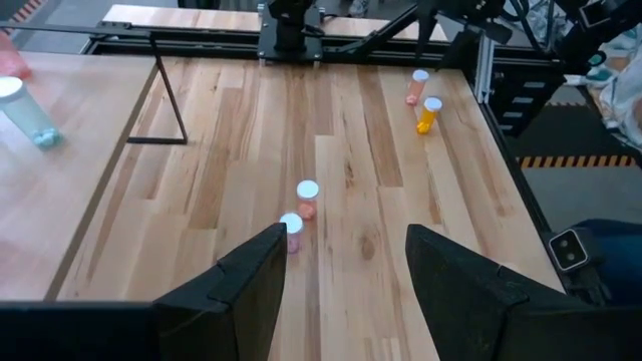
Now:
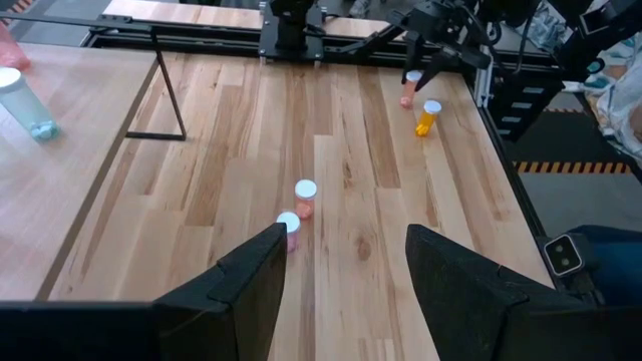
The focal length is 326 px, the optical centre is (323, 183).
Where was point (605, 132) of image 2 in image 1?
[609, 125]
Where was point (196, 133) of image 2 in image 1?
[197, 137]
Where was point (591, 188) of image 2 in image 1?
[595, 181]
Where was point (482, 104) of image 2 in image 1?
[482, 100]
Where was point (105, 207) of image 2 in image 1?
[109, 212]
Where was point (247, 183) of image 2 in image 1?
[249, 185]
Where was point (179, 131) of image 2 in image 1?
[180, 135]
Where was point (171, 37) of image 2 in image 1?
[170, 42]
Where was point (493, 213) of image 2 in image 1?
[496, 209]
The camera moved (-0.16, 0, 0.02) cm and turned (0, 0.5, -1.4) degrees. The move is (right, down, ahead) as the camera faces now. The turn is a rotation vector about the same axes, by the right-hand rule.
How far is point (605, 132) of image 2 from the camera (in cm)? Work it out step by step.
Same point in image 1: (609, 125)
Lens distortion: small
With the camera's turn undone = (609, 125) rotated by (0, -0.5, 1.4) degrees = (605, 132)
Disparity in x = 605 - 605 = 0 px, too small to triangulate
Depth: about 205.4 cm
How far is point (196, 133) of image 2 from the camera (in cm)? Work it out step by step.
Same point in image 1: (197, 137)
Lens distortion: small
With the camera's turn undone = (197, 137) rotated by (0, -0.5, 1.4) degrees = (195, 134)
Disparity in x = 195 - 196 = -1 px, too small to triangulate
Depth: about 51.6 cm
